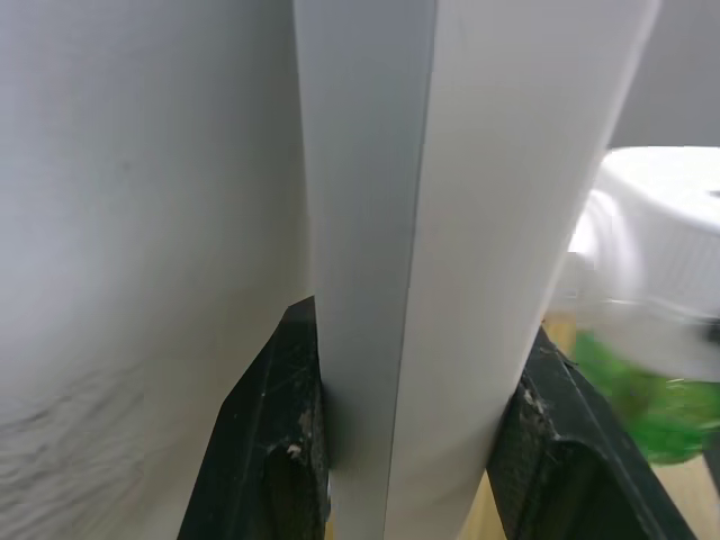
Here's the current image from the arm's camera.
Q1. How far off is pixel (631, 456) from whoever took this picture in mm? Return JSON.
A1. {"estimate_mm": 57}

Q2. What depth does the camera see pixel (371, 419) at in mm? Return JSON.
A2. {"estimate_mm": 66}

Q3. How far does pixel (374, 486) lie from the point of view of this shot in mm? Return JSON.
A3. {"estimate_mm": 74}

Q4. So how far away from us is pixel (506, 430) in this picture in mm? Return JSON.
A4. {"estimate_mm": 68}

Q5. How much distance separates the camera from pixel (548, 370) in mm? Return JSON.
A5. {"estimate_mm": 64}

